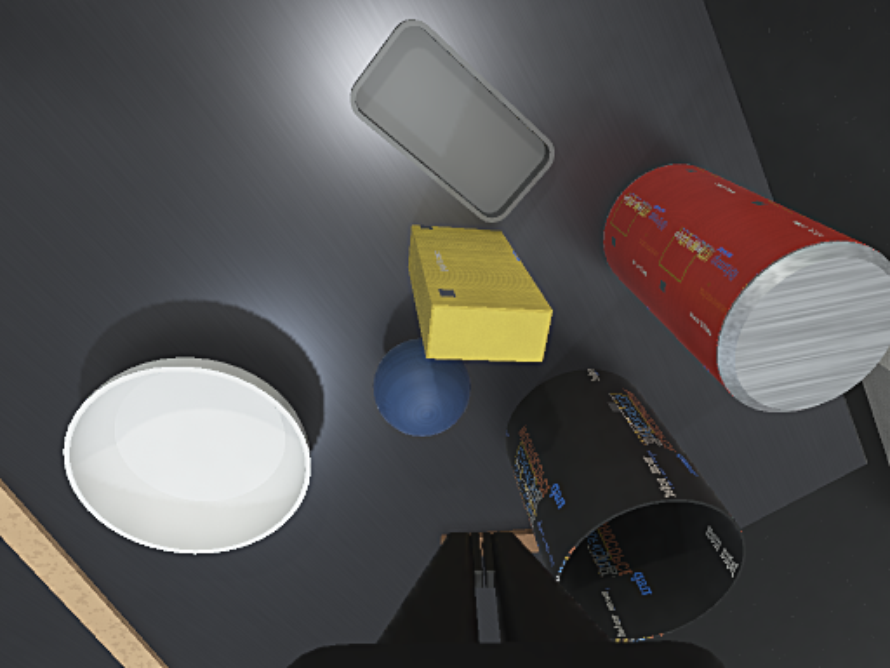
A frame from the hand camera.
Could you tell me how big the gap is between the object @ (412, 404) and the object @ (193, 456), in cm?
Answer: 4.0 cm
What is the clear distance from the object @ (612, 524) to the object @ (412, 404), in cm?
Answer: 4.0 cm
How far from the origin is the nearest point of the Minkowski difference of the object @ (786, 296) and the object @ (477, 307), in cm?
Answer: 5.1 cm
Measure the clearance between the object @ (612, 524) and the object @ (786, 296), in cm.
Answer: 5.2 cm
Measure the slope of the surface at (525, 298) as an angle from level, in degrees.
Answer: 90 deg
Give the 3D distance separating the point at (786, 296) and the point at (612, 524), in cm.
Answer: 20.0 cm
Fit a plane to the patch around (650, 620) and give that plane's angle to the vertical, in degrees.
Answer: 0 deg
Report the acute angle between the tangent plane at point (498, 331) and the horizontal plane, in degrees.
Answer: 0 deg
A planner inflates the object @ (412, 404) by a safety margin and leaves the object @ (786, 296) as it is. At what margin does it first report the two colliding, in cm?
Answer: 8.7 cm
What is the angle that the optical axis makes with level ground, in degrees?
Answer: 62 deg
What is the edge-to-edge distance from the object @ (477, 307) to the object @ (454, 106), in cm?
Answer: 0.7 cm
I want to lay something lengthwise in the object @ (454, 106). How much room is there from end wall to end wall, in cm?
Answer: 8.5 cm
